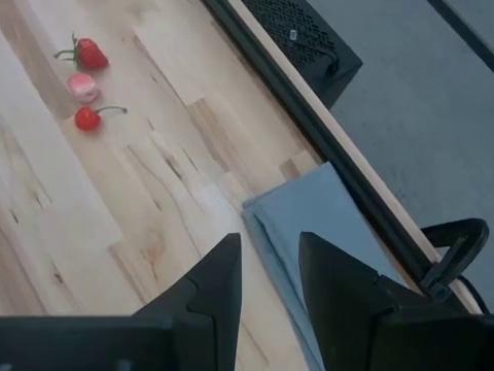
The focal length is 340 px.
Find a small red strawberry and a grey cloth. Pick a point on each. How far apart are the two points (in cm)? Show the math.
Small red strawberry: at (90, 60), depth ≈ 37.0 cm
Grey cloth: at (310, 205), depth ≈ 34.8 cm
Difference in the image plane ≈ 28.9 cm
Depth difference = 37.0 − 34.8 = 2.2 cm
Total distance = √(difference in the image plane² + depth difference²) = √(28.9² + 2.2²) = 29.0 cm
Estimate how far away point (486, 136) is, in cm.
141.1
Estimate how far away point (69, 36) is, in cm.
39.6
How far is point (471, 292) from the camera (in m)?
0.341
